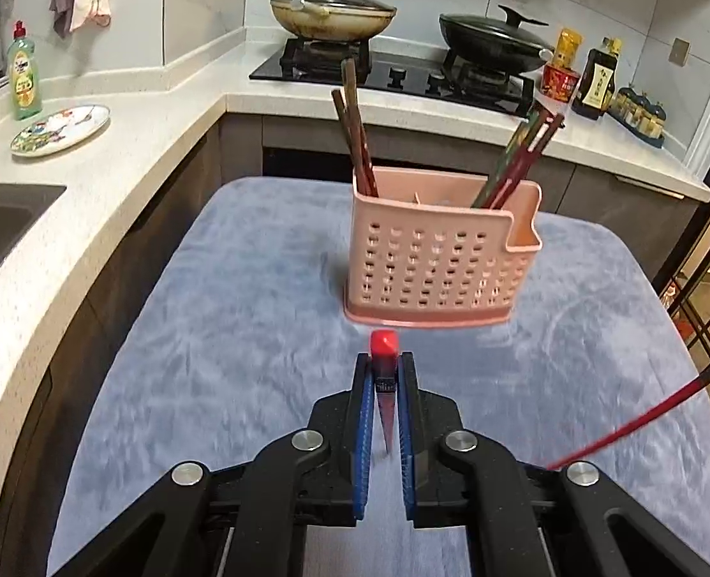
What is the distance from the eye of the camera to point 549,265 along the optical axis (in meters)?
0.498

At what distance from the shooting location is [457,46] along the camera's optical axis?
83.7 centimetres

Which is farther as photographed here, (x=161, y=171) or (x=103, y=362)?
(x=161, y=171)

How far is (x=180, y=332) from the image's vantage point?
369 millimetres

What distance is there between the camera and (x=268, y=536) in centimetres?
5.4

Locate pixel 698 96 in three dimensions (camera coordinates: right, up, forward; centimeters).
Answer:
(106.0, 58.0, 75.0)

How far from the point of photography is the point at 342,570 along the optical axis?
0.232 metres

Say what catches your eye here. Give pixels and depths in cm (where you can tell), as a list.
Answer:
- thin red plastic chopstick [384, 352]
- pink perforated plastic caddy [438, 263]: 34.8 cm

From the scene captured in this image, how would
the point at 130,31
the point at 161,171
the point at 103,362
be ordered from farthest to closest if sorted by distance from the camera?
the point at 130,31, the point at 161,171, the point at 103,362

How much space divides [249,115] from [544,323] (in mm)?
664

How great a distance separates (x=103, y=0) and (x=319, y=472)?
905 mm

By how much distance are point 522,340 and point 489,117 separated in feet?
1.850

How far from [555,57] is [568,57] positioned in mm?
47

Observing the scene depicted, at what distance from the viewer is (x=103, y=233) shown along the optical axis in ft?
1.205

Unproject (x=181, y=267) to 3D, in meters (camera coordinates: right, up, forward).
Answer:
(-0.206, 0.022, 0.434)

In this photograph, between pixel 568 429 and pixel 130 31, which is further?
pixel 130 31

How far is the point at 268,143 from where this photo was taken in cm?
77.7

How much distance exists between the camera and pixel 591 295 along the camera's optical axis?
0.461 m
